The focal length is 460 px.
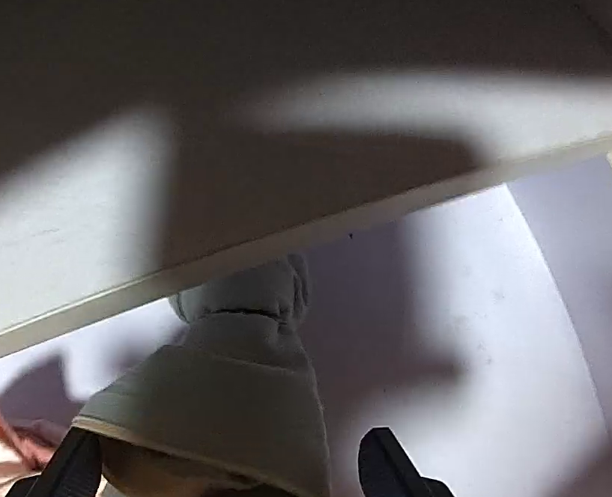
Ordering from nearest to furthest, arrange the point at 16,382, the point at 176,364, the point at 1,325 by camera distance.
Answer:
the point at 1,325
the point at 176,364
the point at 16,382

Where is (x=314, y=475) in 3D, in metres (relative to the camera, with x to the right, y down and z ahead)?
(0.003, 0.057, 0.107)

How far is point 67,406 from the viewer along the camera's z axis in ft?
0.575

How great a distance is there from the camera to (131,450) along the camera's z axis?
4.07 inches

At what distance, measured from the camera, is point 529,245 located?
23.4 centimetres

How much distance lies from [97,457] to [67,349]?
107mm

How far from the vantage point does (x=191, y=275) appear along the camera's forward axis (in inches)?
3.72

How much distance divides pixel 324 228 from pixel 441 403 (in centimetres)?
13.6

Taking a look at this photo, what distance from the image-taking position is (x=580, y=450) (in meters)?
0.195

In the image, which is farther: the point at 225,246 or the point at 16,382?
the point at 16,382

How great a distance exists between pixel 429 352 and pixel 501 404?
0.046 m

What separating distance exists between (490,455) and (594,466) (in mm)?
72

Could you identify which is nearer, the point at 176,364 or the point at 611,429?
the point at 176,364

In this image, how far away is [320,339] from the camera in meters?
0.205

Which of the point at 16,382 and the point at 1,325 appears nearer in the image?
the point at 1,325

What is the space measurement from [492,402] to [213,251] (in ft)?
0.552

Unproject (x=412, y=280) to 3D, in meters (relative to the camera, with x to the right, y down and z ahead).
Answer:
(0.052, 0.014, 0.219)

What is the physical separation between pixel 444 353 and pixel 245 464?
133mm

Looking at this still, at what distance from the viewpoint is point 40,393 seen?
176 mm

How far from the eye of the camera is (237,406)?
0.370ft

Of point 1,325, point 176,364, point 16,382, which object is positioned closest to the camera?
point 1,325

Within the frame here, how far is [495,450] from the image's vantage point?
0.191m

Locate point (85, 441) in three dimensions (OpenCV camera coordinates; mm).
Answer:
(-51, 44, 92)
